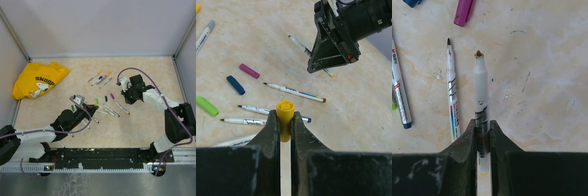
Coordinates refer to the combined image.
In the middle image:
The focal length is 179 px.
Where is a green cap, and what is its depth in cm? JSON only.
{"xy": [206, 106], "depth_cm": 27.7}
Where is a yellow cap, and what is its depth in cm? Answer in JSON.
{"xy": [285, 107], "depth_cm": 12.2}
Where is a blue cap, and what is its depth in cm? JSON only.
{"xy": [236, 85], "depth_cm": 31.8}
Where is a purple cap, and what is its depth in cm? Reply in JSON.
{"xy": [249, 70], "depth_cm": 34.9}
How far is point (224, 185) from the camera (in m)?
0.030
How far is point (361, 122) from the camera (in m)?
0.387
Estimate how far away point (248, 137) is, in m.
0.274
